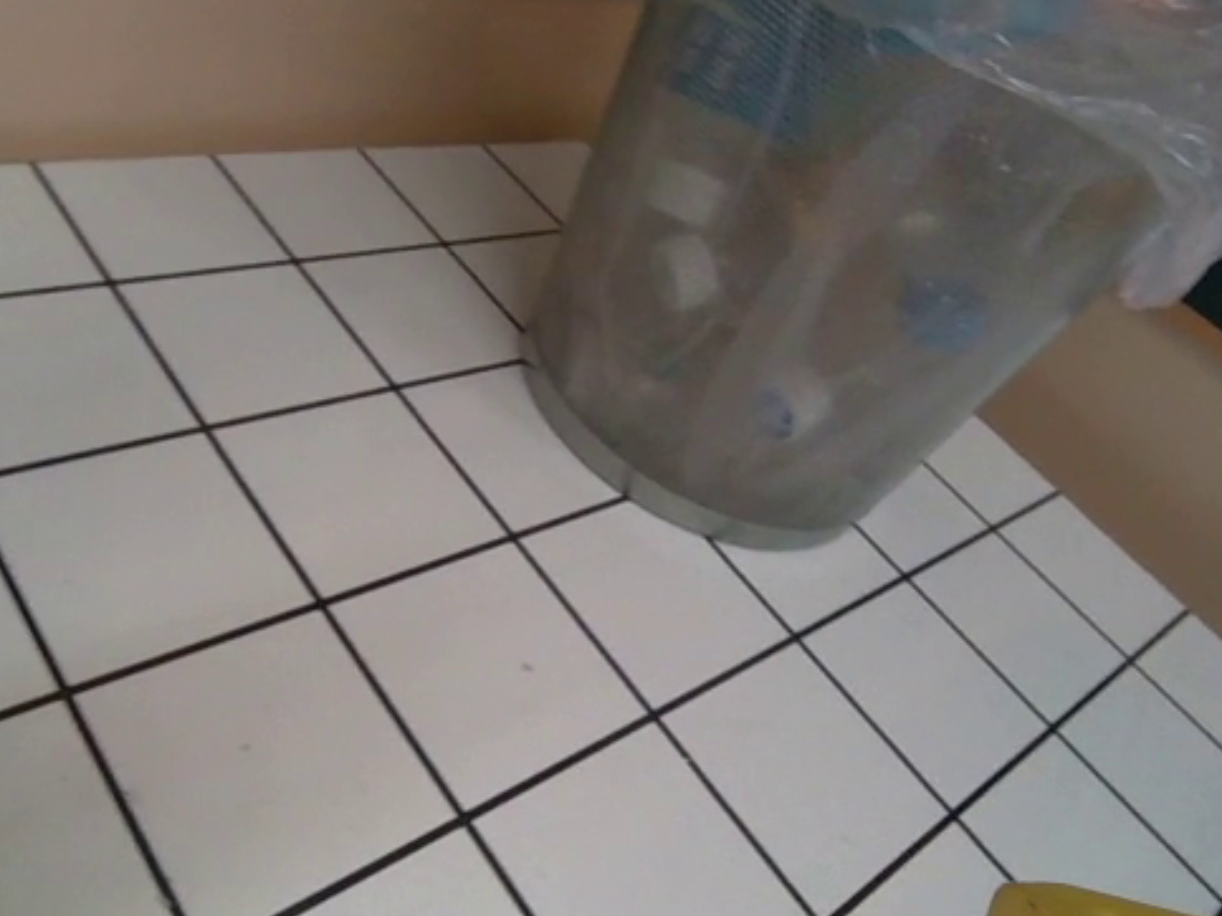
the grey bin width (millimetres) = 202
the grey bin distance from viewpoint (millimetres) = 368
